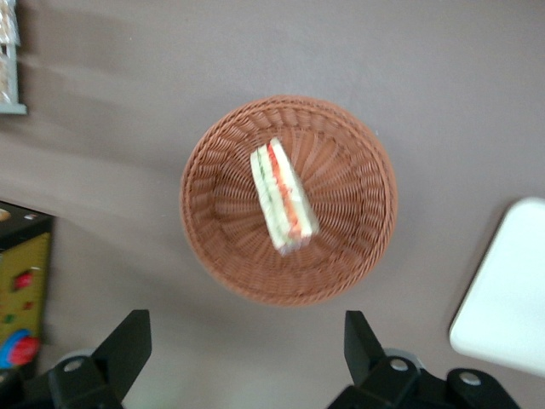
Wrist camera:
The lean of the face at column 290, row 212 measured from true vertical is 51 degrees.
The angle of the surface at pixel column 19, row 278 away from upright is 1 degree.
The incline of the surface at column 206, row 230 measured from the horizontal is 57 degrees.
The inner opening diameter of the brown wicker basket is 27.5 cm.
